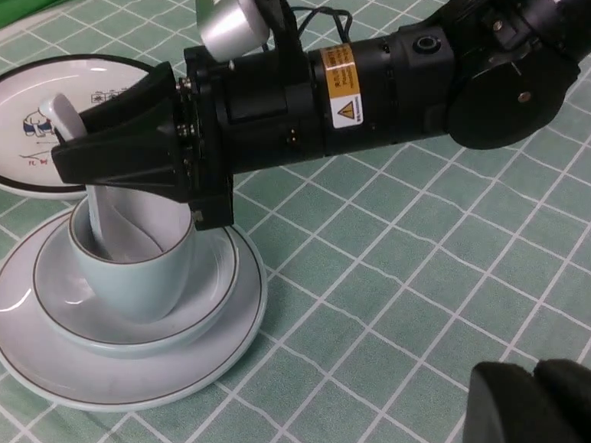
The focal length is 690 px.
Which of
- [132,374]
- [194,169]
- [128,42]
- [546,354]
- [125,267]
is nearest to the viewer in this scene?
[194,169]

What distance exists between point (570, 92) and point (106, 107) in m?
0.475

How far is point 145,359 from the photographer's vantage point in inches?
16.81

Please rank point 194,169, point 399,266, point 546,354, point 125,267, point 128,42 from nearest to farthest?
point 194,169 < point 125,267 < point 546,354 < point 399,266 < point 128,42

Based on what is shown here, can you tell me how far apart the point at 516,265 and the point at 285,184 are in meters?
0.186

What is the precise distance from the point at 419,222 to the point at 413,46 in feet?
0.701

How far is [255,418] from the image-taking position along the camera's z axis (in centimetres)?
41.1

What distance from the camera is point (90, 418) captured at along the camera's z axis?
40.5cm

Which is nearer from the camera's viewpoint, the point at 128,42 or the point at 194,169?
the point at 194,169

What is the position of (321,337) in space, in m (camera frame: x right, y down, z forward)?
(0.017, 0.077, 0.458)

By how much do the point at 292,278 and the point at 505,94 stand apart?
205mm

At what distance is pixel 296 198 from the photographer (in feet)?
1.808

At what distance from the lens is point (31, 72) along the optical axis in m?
0.619

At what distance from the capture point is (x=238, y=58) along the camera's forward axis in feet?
1.158

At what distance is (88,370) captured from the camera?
1.368 ft

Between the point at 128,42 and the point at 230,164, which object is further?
the point at 128,42

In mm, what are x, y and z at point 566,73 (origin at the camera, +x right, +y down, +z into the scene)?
(131, -72, 347)

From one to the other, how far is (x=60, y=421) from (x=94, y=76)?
34.2 centimetres

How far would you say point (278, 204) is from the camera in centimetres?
54.6

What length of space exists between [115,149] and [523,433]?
294 mm

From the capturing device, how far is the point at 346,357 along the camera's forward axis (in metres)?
0.448

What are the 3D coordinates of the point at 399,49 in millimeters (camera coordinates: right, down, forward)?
(52, -86, 350)

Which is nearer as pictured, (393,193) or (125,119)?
(125,119)
